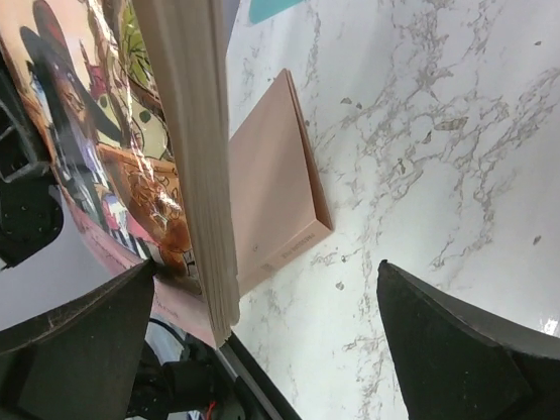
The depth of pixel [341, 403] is 0.34 m.
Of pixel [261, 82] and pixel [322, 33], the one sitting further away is pixel [261, 82].
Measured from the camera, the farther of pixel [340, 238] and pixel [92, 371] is pixel [340, 238].
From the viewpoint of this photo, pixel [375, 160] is 0.36 m away.
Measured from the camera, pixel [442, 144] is 0.31 m away.
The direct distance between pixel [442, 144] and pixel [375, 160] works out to 0.07 m.
